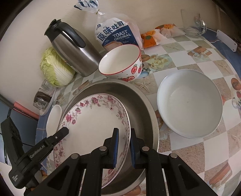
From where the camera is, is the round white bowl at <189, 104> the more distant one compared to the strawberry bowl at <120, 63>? Nope
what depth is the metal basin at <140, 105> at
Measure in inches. 5.6in
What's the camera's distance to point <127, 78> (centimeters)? 20.5cm
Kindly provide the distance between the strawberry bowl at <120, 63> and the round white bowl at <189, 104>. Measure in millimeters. 215mm
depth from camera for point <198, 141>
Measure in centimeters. 11.6cm
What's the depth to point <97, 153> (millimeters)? 70mm
